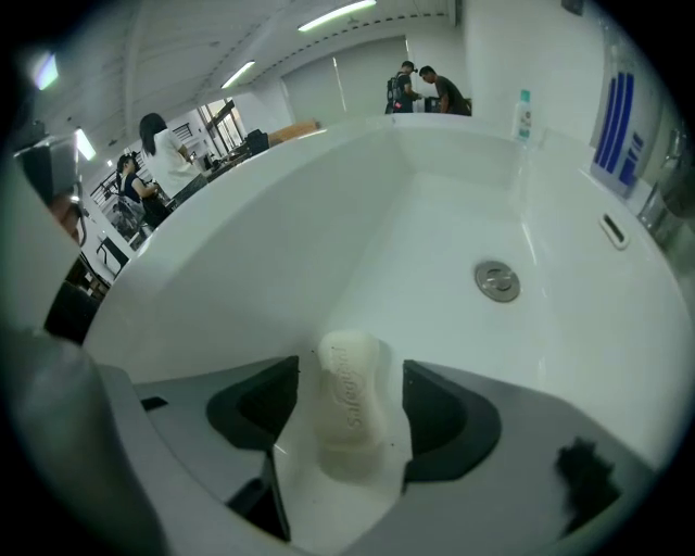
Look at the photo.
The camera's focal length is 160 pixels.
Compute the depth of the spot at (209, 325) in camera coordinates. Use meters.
approx. 0.096 meters
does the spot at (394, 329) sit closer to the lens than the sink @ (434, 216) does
yep
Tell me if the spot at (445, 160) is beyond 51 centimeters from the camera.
nope
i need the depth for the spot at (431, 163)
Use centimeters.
approx. 30.5 centimeters
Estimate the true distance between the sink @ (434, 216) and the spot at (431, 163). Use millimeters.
approx. 172 millimeters
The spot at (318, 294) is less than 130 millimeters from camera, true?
nope
